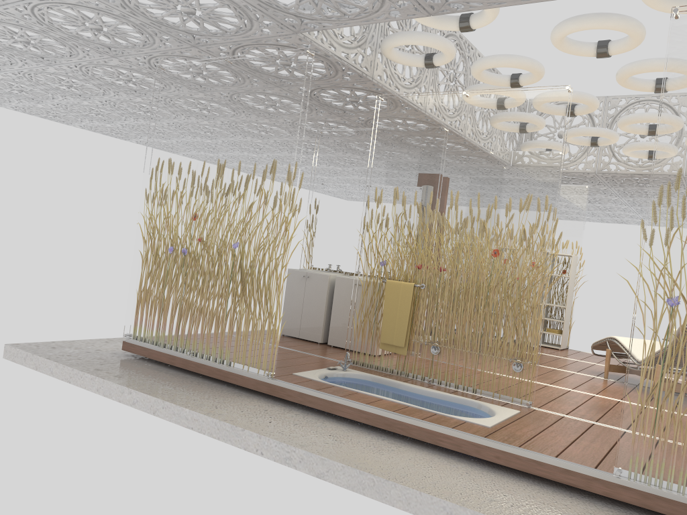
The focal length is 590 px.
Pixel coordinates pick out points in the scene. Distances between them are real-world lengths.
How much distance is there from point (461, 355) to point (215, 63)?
10.9 ft

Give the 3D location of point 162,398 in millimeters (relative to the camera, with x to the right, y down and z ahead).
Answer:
(-1316, 1028, 4330)

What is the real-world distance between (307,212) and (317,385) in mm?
3437

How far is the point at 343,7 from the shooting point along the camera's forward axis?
4614 millimetres

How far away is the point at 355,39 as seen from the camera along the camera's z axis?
5603 mm

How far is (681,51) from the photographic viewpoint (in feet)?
10.6

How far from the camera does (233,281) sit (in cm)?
491

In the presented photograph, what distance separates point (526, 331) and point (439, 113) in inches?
81.5

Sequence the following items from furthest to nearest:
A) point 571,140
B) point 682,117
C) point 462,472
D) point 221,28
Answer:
point 571,140
point 221,28
point 462,472
point 682,117

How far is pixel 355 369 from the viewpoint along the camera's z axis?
18.1 ft

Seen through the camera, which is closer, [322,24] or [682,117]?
[682,117]

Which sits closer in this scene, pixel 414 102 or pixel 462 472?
pixel 462 472

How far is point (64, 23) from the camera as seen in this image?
17.6ft

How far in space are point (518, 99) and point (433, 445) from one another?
2896 mm

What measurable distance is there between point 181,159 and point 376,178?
180 centimetres

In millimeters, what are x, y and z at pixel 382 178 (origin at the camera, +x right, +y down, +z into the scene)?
(372, -747, 5642)

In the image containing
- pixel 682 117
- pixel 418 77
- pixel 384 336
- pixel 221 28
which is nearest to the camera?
pixel 682 117

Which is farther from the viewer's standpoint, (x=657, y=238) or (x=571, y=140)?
(x=571, y=140)

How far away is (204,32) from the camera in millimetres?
5154

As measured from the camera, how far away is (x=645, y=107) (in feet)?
29.8

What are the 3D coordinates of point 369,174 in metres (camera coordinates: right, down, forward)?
(0.25, -0.80, 5.73)

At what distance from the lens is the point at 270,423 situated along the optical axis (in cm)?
405

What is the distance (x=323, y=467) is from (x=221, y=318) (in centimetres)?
186
